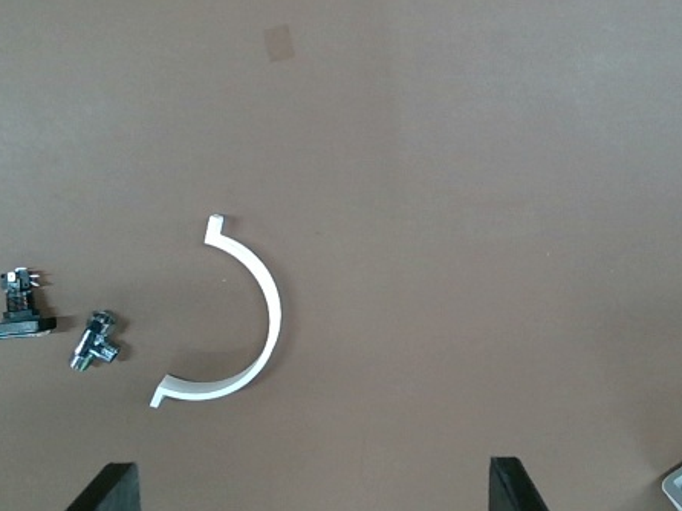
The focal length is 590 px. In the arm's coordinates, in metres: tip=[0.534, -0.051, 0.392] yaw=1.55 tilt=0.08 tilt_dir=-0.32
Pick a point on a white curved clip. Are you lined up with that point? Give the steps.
White curved clip: pixel (172, 387)
Where the gripper would land: (353, 248)
Error right in the image ≈ -0.177 m
Error up in the image ≈ -0.133 m
Image right, in the arm's axes = (cos(yaw), sin(yaw)) = (cos(1.55), sin(1.55)) = (0.021, 1.000)
Image up, in the arm's axes = (-sin(yaw), cos(yaw)) = (-1.000, 0.021)
Move = error right × image right + error up × image up = -0.177 × (0.021, 1.000) + (-0.133) × (-1.000, 0.021) = (0.129, -0.180) m
New position = tip + move = (0.534, -0.051) + (0.129, -0.180) = (0.663, -0.231) m
Length of the move = √(0.129² + (-0.180)²) = 0.221 m
Lined up (within 0.02 m)? 0.221 ≥ 0.02, so no
